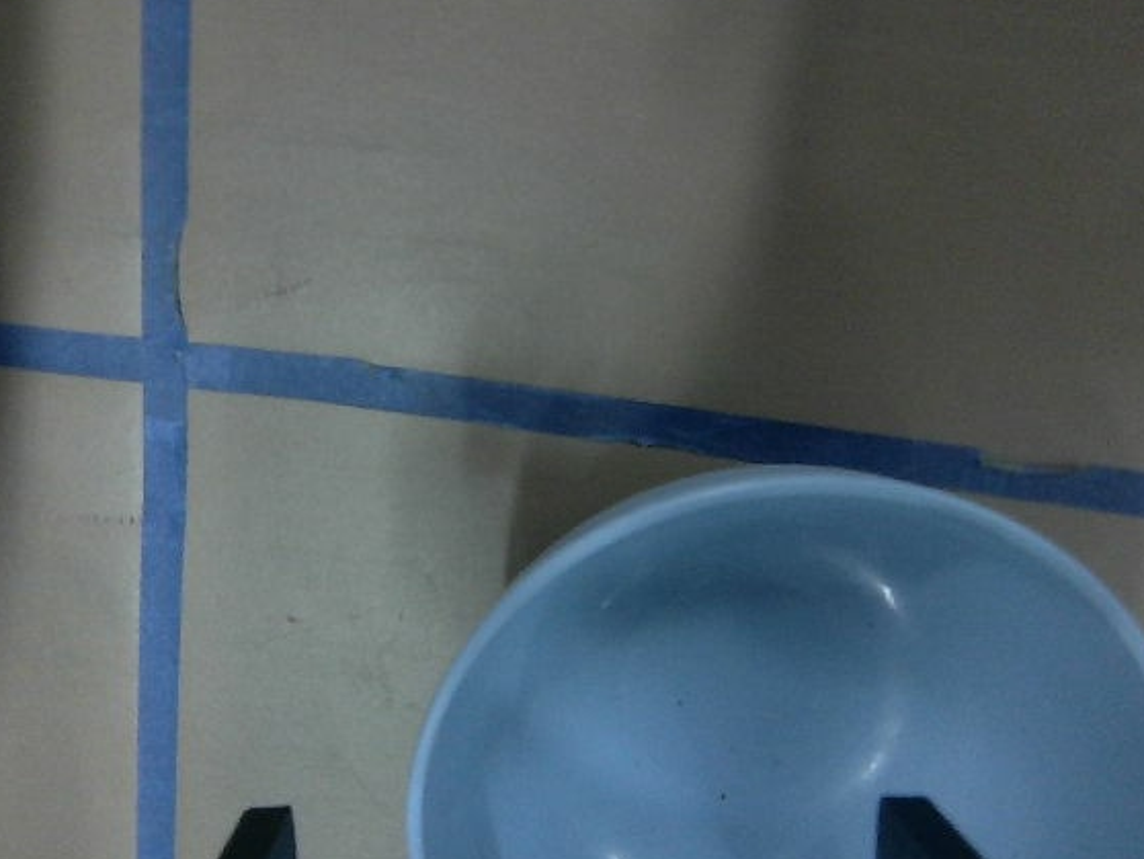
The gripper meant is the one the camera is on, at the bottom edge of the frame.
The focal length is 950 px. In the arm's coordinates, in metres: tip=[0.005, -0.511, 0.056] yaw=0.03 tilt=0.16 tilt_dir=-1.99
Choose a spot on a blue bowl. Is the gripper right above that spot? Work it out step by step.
Blue bowl: pixel (765, 745)
Where the gripper would land: (578, 695)
Gap right in the picture ≈ 0.042 m
Gap up in the picture ≈ -0.015 m
Picture right, in the arm's axes = (cos(yaw), sin(yaw)) = (cos(0.03), sin(0.03)) = (1.000, 0.030)
Picture up, in the arm's axes = (-sin(yaw), cos(yaw)) = (-0.030, 1.000)
Move = gap right × picture right + gap up × picture up = 0.042 × (1.000, 0.030) + (-0.015) × (-0.030, 1.000) = (0.042, -0.014) m
New position = tip + move = (0.005, -0.511) + (0.042, -0.014) = (0.047, -0.525) m
Length of the move = √(0.042² + (-0.014)²) = 0.044 m
Lined up (within 0.02 m)? 0.044 ≥ 0.02, so no
